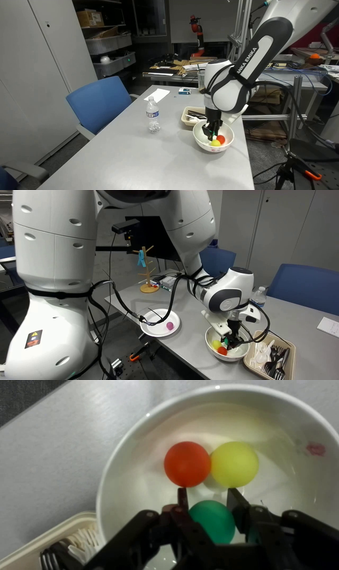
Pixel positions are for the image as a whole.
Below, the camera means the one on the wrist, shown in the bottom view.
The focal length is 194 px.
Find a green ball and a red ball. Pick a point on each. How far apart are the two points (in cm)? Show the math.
Green ball: at (214, 522), depth ≈ 15.0 cm
Red ball: at (187, 464), depth ≈ 16.3 cm
Offset across the image ≈ 5.0 cm
Depth offset = 16.3 - 15.0 = 1.3 cm
Total distance = √(offset across the image² + depth offset²) = √(5.0² + 1.3²) = 5.2 cm
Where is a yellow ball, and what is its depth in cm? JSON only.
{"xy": [234, 464], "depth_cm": 16.5}
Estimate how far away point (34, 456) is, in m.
0.203
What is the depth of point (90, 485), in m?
0.213
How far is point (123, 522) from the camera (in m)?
0.172
